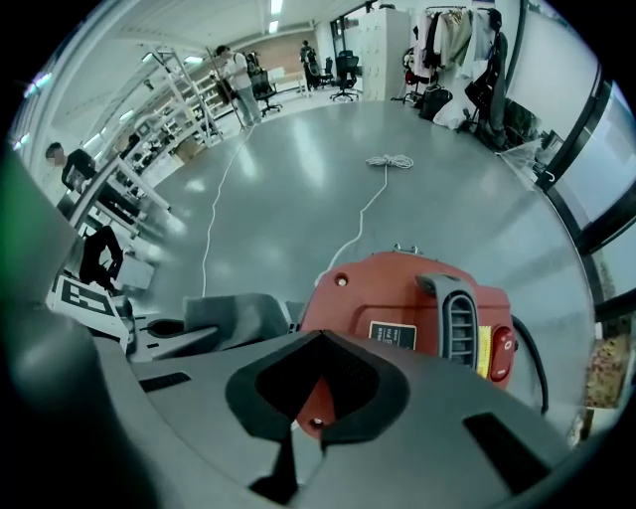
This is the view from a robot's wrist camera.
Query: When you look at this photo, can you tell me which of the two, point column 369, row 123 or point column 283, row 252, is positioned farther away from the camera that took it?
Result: Point column 369, row 123
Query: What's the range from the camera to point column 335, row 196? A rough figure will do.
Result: 74 cm
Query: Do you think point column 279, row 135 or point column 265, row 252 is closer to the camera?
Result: Point column 265, row 252
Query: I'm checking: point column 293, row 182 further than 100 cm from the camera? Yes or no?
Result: No
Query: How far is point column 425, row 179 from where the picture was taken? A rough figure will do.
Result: 72 cm
